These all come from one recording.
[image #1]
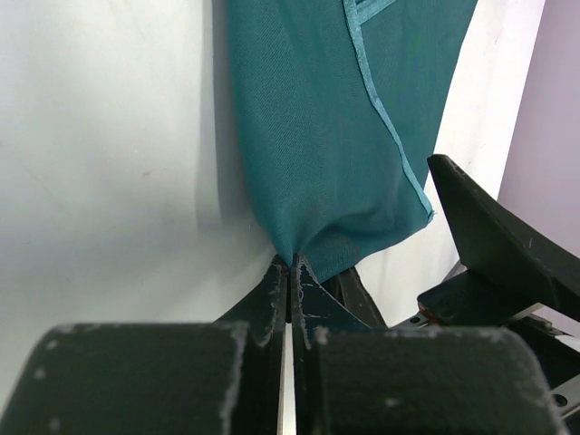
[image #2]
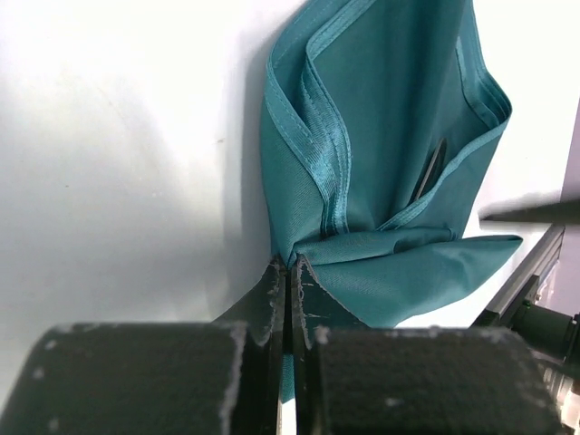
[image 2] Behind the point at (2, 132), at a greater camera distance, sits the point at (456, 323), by 28.0 cm.
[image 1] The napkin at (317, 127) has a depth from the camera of 16.1 cm.
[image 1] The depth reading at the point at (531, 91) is 64.7 cm.
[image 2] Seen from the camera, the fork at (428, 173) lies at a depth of 22.8 cm.
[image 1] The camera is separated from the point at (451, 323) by 19.0 cm.
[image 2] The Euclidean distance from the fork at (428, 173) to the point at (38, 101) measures 20.6 cm.
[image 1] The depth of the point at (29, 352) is 9.9 cm.
